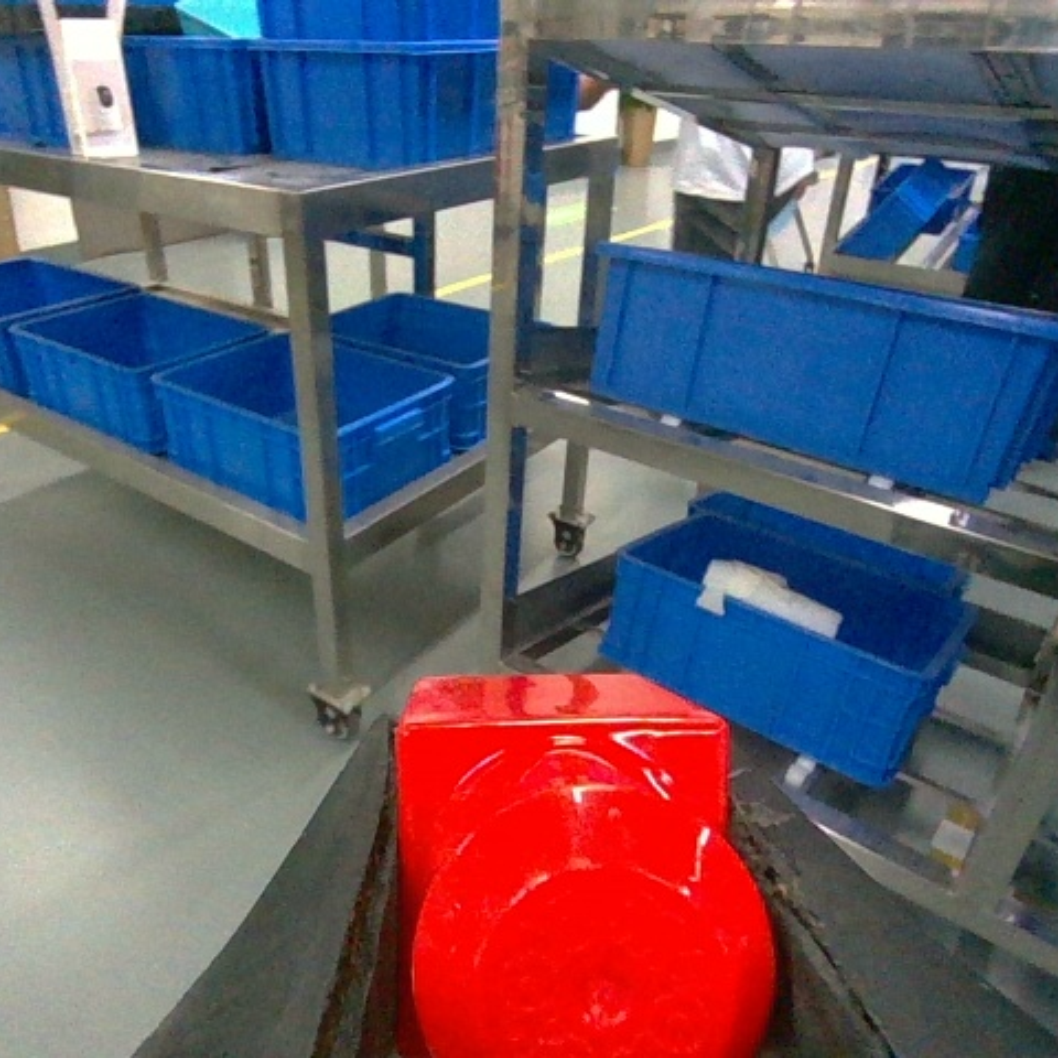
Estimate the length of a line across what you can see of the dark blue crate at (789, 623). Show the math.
Real span: about 43.9 cm
Edges: (632, 547), (937, 695)
Span in pixels = sqrt((937 - 632)^2 + (695 - 547)^2) = 339 px
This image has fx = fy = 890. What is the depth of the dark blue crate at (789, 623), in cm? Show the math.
Distance = focal length * real span / span in pixels = 890 * 43.9 / 339 = 115.3 cm
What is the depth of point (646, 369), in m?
1.026
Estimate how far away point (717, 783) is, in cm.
8.0
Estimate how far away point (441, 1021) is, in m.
0.068
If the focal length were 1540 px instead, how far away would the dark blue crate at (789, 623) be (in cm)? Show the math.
Distance = focal length * real span / span in pixels = 1540 * 43.9 / 339 = 199.4 cm
